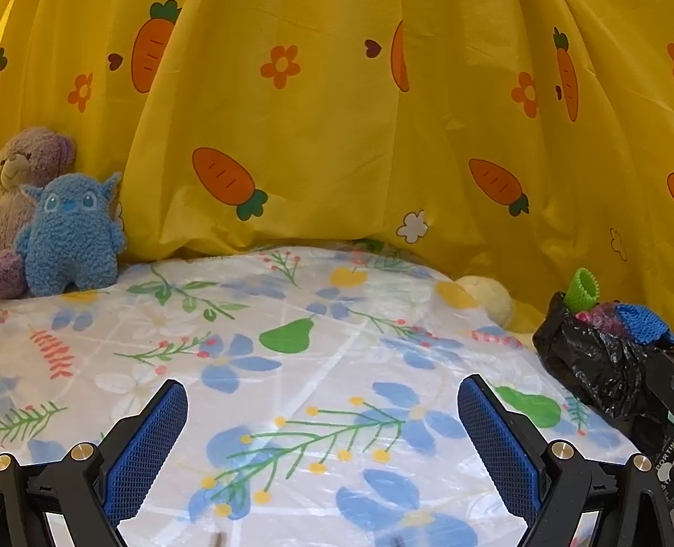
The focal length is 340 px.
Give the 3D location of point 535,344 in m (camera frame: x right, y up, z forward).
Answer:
(0.285, -0.098, 0.410)

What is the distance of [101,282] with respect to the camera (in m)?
0.434

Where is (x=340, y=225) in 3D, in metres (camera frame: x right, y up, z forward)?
(0.006, 0.087, 0.596)

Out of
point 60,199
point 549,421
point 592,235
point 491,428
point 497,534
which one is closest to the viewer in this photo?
point 491,428

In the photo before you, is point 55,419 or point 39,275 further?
point 39,275

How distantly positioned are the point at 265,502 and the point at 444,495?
5.12 inches

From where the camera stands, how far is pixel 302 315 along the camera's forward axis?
1.471 feet

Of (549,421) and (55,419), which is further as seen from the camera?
(549,421)

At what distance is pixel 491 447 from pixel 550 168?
65.9 centimetres

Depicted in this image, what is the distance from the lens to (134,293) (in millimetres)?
431

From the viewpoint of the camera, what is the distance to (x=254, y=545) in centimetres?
14.9

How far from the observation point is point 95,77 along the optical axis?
42.0 centimetres

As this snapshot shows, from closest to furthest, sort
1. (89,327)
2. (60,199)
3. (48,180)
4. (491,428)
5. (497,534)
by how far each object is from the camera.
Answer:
(491,428)
(497,534)
(89,327)
(60,199)
(48,180)

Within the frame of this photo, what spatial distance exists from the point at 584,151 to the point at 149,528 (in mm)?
768

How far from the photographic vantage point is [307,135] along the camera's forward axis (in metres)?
0.519

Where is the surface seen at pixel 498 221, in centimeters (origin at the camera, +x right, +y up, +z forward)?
(36.4, 11.9, 68.7)

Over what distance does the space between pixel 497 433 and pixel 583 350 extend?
34.6cm

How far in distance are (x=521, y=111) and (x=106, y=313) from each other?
75.1cm

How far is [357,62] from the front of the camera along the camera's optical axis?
45.2cm

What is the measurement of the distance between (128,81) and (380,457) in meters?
0.649

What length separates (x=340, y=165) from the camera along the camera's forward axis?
0.532 m

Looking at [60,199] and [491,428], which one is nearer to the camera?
[491,428]

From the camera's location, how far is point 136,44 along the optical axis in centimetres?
39.3
